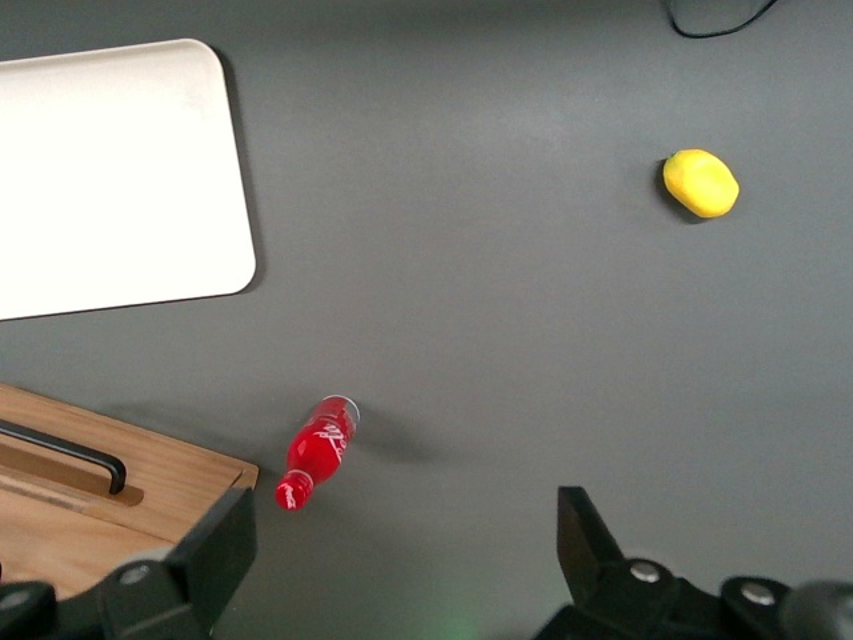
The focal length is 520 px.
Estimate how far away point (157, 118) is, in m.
0.545
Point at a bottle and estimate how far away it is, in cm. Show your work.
Position in the image: (315, 454)
Edge pixels: (293, 440), (338, 466)
Size in pixels = sqrt((338 - 293)**2 + (466 - 440)**2) = 52 px
Actual size ~ 5.2 cm
Depth = focal length * actual size / size in pixels = 520 * 5.2 / 52 = 52.0 cm
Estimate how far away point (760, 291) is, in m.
0.577
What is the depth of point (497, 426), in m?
0.607
